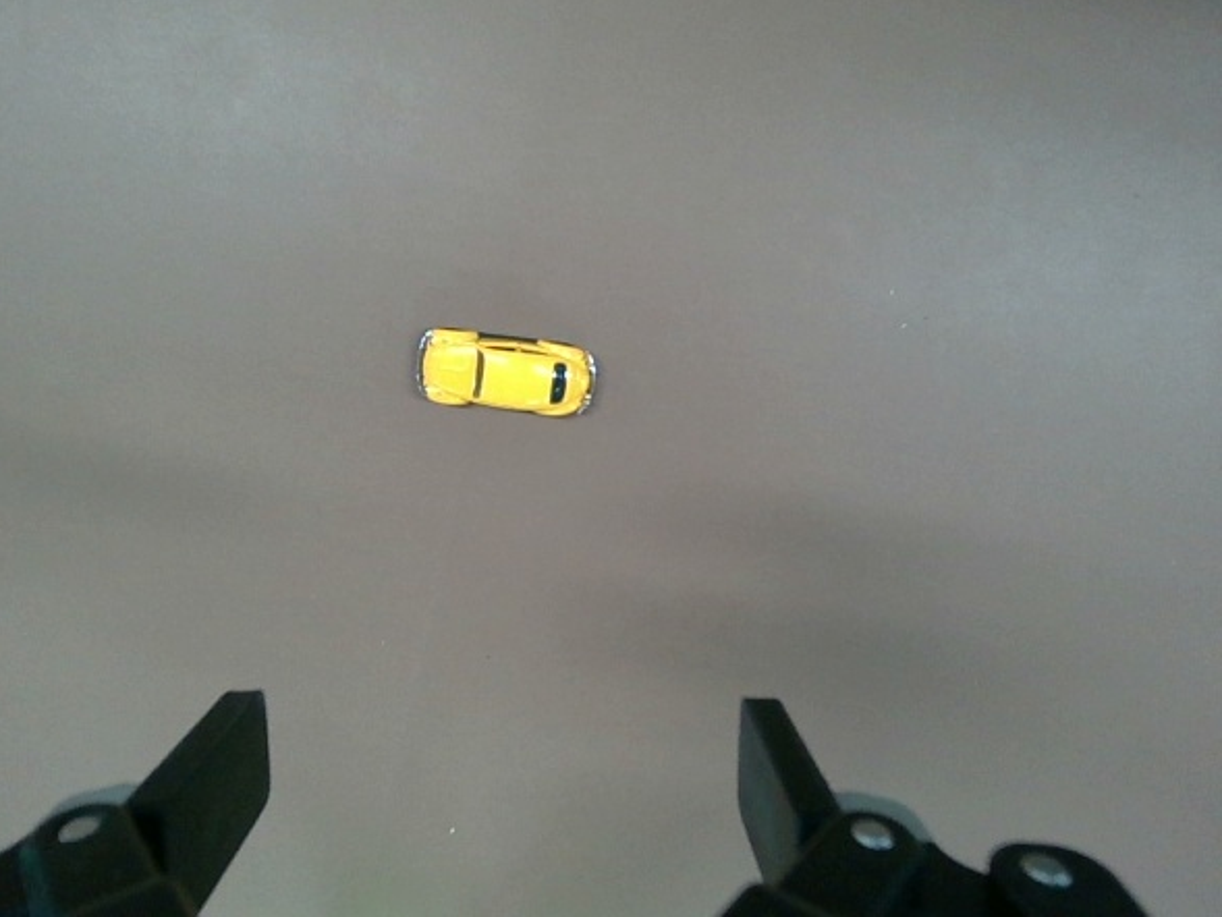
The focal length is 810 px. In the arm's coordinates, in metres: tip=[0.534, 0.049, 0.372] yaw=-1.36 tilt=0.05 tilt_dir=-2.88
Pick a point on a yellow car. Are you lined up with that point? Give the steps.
Yellow car: at (463, 368)
Going straight down, the gripper lands at: (539, 419)
Gap right in the picture ≈ -0.045 m
Gap up in the picture ≈ 0.038 m
Picture right, in the arm's axes = (cos(yaw), sin(yaw)) = (cos(-1.36), sin(-1.36)) = (0.209, -0.978)
Picture up, in the arm's axes = (-sin(yaw), cos(yaw)) = (0.978, 0.209)
Move = gap right × picture right + gap up × picture up = -0.045 × (0.209, -0.978) + 0.038 × (0.978, 0.209) = (0.028, 0.052) m
Target = tip + move = (0.534, 0.049) + (0.028, 0.052) = (0.562, 0.101) m
Length of the move = √(0.028² + 0.052²) = 0.059 m
Lined up (within 0.02 m)? 0.059 ≥ 0.02, so no
